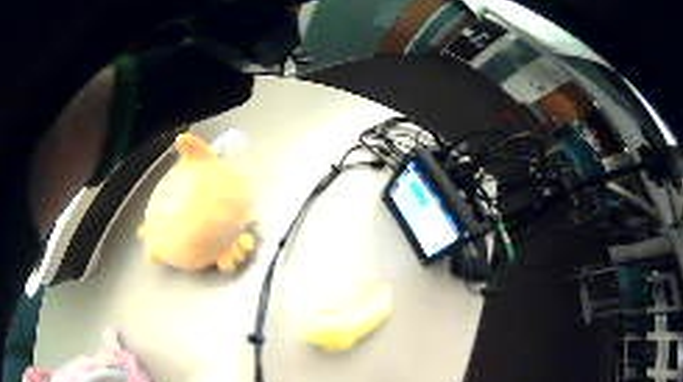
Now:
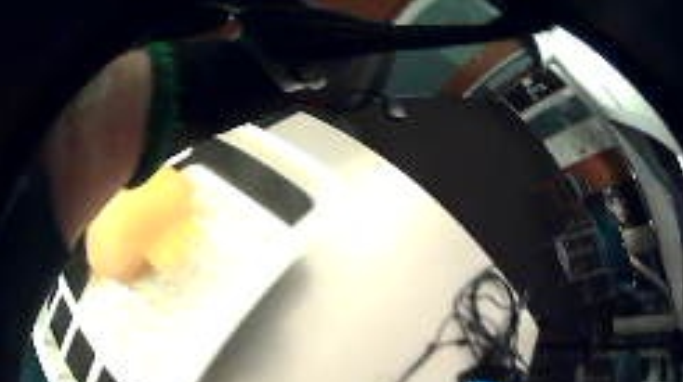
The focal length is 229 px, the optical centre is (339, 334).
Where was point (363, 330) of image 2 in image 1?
[257, 165]
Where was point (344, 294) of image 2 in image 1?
[239, 148]
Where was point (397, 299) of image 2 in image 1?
[291, 142]
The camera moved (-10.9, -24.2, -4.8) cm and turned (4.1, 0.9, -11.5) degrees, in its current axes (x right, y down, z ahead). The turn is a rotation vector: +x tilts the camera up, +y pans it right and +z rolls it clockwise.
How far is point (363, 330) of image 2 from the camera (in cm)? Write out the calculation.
Match in image 1: (257, 165)
Lens distortion: too large to triangulate
Depth ~ 32.5 cm
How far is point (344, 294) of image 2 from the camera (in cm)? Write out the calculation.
Match in image 1: (239, 148)
Lens distortion: too large to triangulate
Depth ~ 32.3 cm
